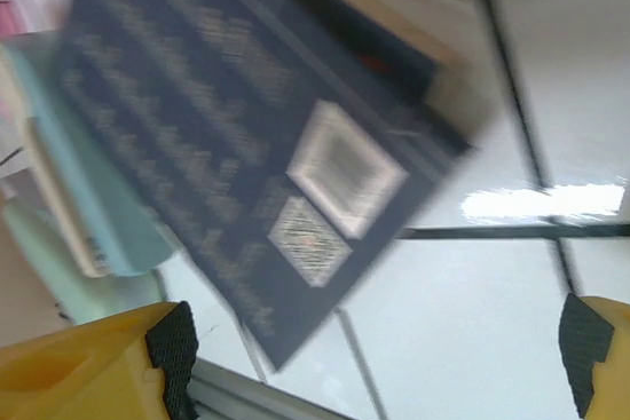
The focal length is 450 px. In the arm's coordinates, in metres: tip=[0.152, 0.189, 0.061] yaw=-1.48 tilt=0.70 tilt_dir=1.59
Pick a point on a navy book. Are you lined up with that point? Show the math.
Navy book: at (278, 156)
Going straight down, the gripper lands at: (487, 221)
Offset right in the picture ≈ -0.065 m
Offset up in the picture ≈ 0.010 m
Picture right, in the arm's axes = (cos(yaw), sin(yaw)) = (cos(-1.48), sin(-1.48)) = (0.091, -0.996)
Picture up, in the arm's axes = (-sin(yaw), cos(yaw)) = (0.996, 0.091)
Move = offset right · picture right + offset up · picture up = -0.065 · (0.091, -0.996) + 0.010 · (0.996, 0.091) = (0.004, 0.066) m
Target = tip + move = (0.152, 0.189) + (0.004, 0.066) = (0.156, 0.255) m
Distance to move = √(0.004² + 0.066²) = 0.066 m
Lined up (within 0.02 m)? 0.066 ≥ 0.02, so no
